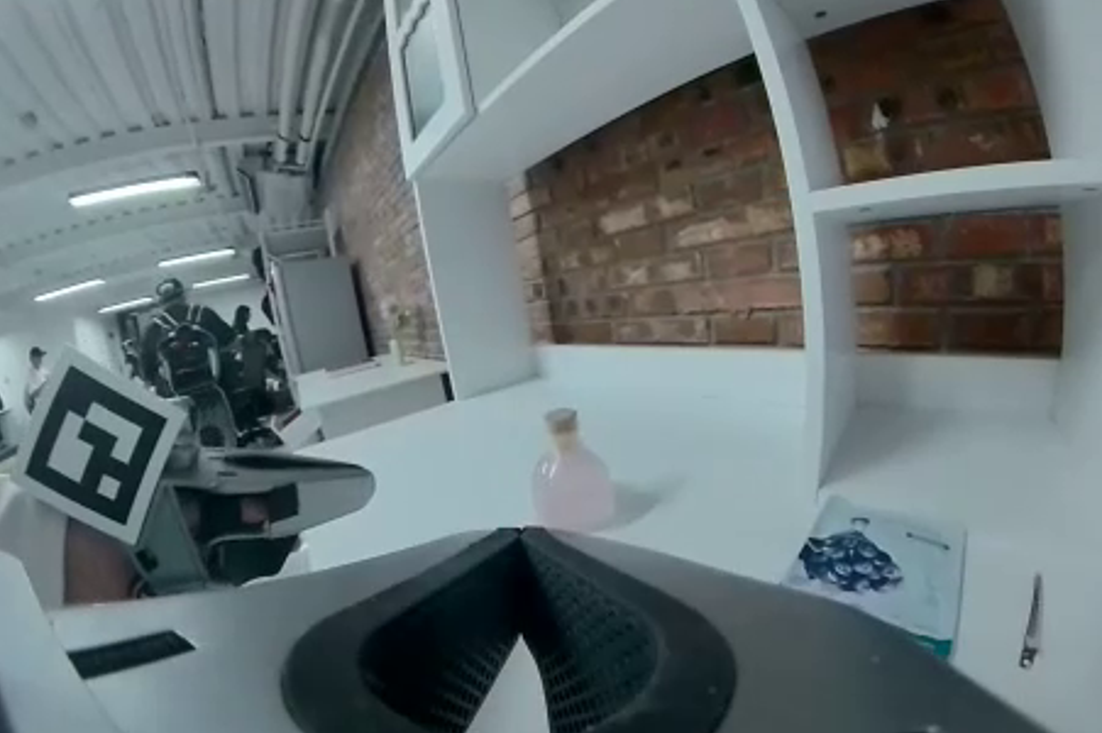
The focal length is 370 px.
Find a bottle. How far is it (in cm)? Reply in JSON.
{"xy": [572, 487], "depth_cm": 30.9}
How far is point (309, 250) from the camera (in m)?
2.839
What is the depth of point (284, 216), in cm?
364.2
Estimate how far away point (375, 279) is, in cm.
223.5
